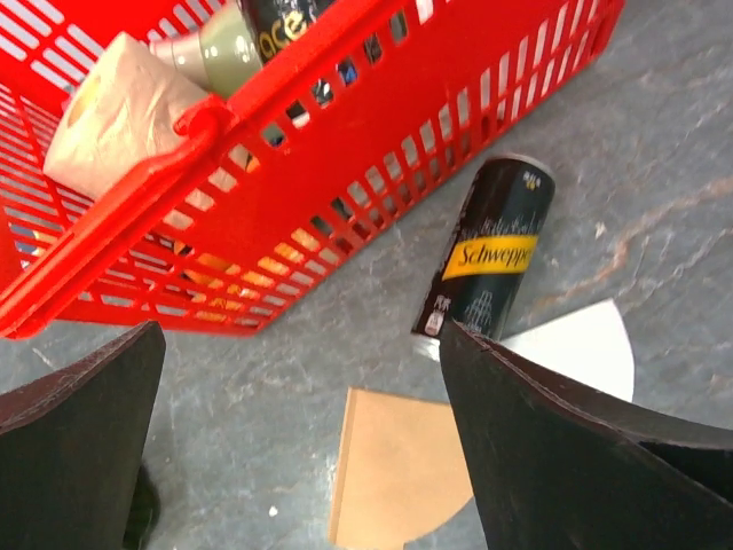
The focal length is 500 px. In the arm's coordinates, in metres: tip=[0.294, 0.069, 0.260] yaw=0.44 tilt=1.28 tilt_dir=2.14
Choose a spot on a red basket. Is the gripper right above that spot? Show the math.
Red basket: at (533, 39)
Going straight down, the gripper lands at: (442, 410)
Offset right in the picture ≈ 0.097 m
Offset up in the picture ≈ 0.208 m
Picture right, in the arm's axes = (cos(yaw), sin(yaw)) = (cos(0.44), sin(0.44)) = (0.905, 0.426)
Picture up, in the arm's axes = (-sin(yaw), cos(yaw)) = (-0.426, 0.905)
Move = offset right × picture right + offset up × picture up = 0.097 × (0.905, 0.426) + 0.208 × (-0.426, 0.905) = (-0.001, 0.230) m
Goal = tip + move = (0.294, 0.069) + (-0.001, 0.230) = (0.293, 0.299) m
Distance to move = √((-0.001)² + 0.230²) = 0.230 m
Lined up (within 0.02 m)? 0.230 ≥ 0.02, so no
